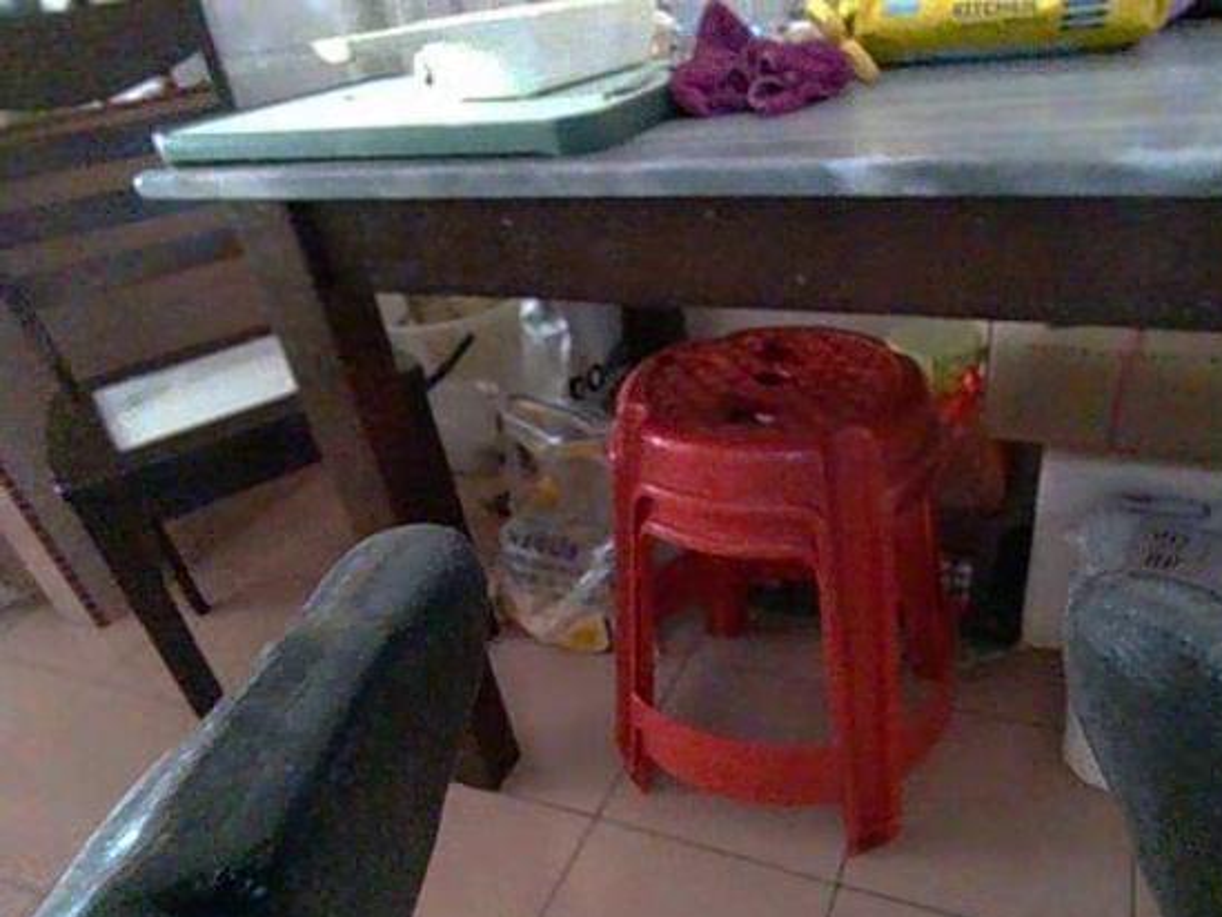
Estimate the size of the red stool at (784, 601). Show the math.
True size ~ 47.1 cm
Edges: (779, 330), (788, 804)
Apparent size = sqrt((788 - 779)**2 + (804 - 330)**2) = 474 px
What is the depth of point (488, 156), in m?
0.554
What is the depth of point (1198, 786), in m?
0.077
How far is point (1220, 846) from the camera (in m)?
0.074
